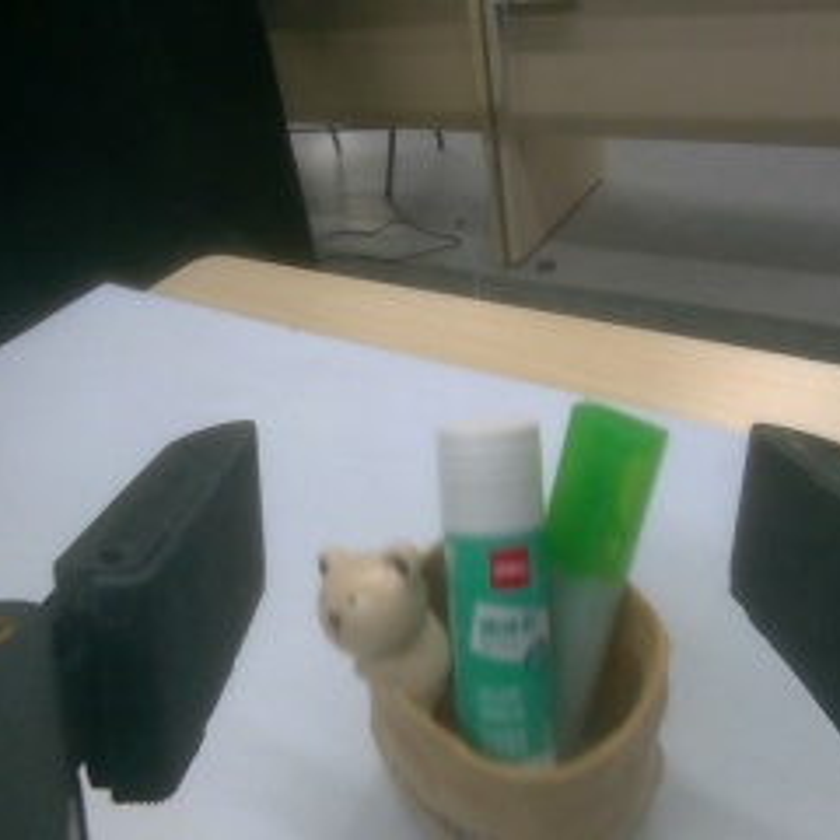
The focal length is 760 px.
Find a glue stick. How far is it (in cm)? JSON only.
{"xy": [488, 449], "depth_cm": 17.8}
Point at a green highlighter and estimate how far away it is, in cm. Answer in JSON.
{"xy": [614, 446], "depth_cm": 18.1}
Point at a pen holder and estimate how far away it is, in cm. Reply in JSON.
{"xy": [477, 796], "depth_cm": 17.3}
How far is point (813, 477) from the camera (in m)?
0.085
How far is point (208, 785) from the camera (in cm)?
25.5
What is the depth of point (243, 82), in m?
1.267
